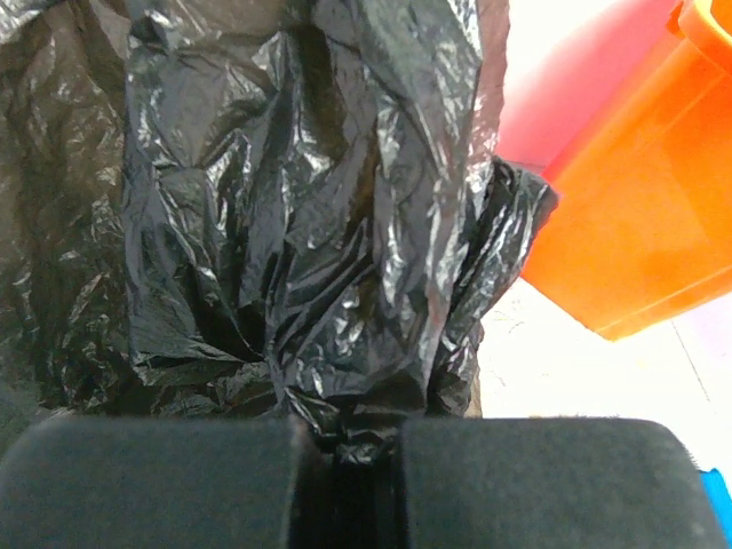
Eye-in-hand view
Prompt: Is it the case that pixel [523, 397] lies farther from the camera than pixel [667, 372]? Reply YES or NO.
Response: NO

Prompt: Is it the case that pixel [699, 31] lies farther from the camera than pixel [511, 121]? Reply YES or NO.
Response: NO

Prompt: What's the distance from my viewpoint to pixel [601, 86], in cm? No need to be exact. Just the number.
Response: 75

